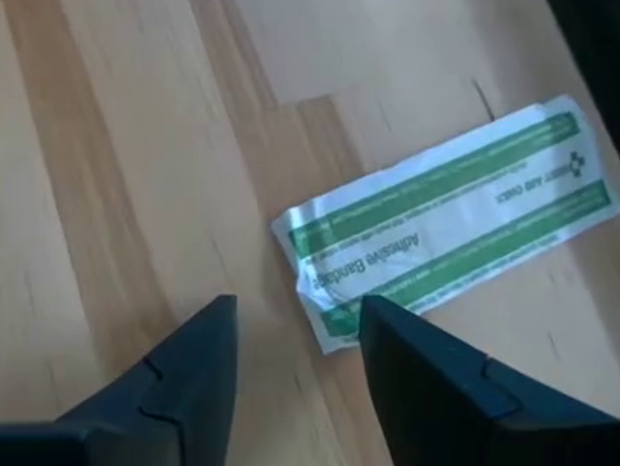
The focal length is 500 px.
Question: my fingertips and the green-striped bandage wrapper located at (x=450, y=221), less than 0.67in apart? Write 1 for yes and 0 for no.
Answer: 0

